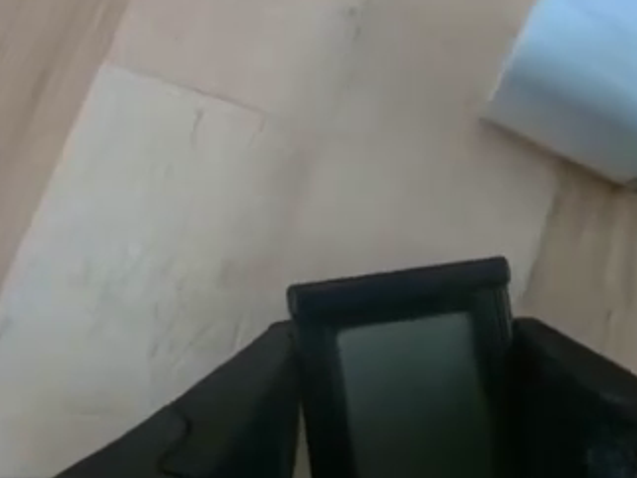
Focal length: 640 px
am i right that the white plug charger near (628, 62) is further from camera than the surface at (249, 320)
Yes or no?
No
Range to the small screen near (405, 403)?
About 9.3 cm
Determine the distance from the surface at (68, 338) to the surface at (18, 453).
About 2.0 cm
